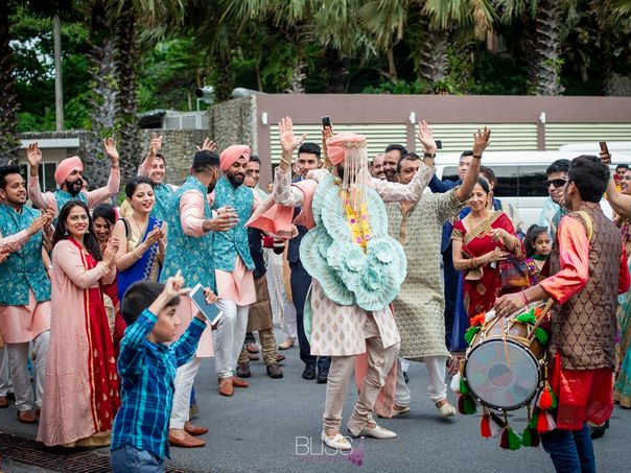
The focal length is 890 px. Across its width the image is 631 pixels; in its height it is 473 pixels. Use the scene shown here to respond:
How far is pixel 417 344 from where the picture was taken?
6.63 m

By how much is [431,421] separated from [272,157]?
13.2 metres

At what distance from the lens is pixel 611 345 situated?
463 centimetres

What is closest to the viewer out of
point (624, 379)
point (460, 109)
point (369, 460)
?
point (369, 460)

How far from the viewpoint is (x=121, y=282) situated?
23.7 ft

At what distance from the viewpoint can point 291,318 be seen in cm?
974

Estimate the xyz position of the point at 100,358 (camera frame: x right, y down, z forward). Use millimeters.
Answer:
(-1506, 858, 6260)

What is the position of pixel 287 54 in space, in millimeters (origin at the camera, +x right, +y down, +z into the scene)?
(-654, -4297, 21014)

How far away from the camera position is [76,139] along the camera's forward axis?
84.3 ft

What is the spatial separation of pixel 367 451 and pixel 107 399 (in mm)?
1867

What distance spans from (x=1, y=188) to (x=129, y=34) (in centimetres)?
1087

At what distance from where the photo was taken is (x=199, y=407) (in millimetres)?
7318

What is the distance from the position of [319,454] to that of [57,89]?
23.1m

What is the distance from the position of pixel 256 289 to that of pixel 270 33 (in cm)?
1388

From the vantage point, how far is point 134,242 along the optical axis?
289 inches

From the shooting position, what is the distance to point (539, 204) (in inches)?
686

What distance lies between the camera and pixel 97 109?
17338mm

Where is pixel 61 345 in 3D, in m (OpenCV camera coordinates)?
(-1.75, 0.75, 6.14)

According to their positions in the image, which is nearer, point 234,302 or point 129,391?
point 129,391

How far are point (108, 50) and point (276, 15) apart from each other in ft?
14.4

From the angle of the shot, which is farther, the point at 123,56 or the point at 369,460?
the point at 123,56

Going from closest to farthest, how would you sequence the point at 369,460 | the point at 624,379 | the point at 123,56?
the point at 369,460 → the point at 624,379 → the point at 123,56
